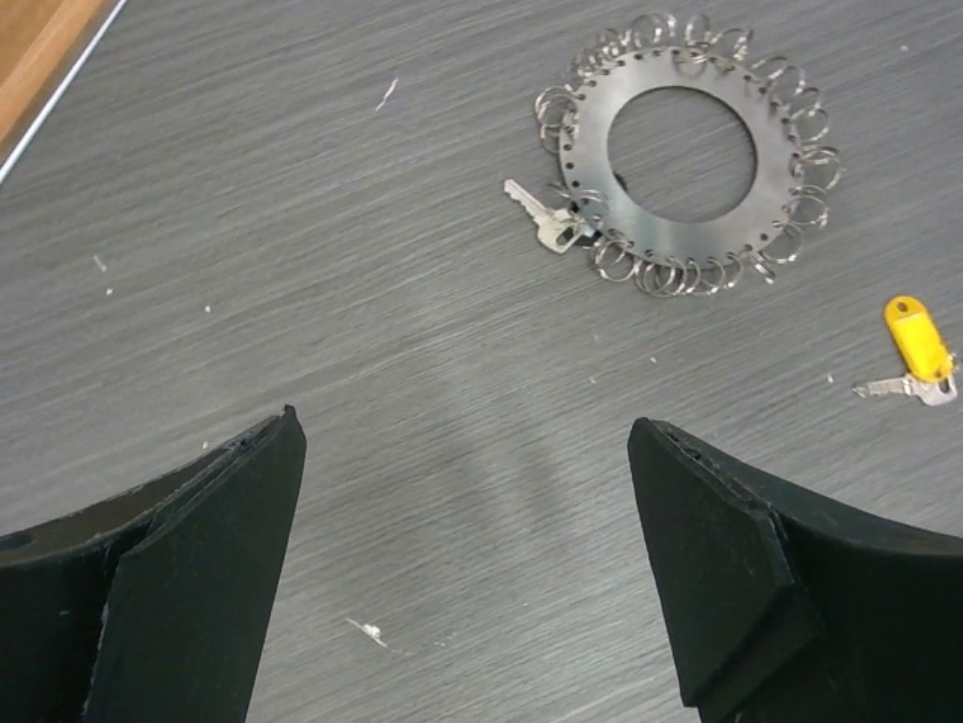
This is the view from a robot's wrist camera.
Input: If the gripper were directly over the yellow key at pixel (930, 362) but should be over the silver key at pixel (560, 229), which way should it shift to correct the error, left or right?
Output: Left
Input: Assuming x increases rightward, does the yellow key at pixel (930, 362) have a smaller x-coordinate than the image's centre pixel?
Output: No
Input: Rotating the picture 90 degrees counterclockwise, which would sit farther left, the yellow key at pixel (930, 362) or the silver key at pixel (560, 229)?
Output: The silver key
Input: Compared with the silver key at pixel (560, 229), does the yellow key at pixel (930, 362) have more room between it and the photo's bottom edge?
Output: No
